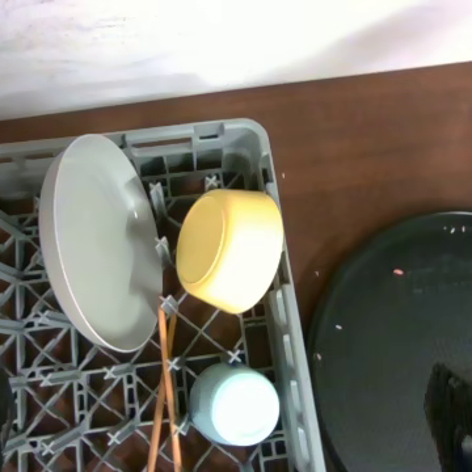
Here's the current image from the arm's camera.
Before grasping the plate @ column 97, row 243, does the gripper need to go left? Yes
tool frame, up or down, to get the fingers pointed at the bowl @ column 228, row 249 Down
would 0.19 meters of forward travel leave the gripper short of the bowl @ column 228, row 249 Yes
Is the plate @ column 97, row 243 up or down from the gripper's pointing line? Down
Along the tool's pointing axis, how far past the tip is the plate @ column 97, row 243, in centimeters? 27.1 centimeters
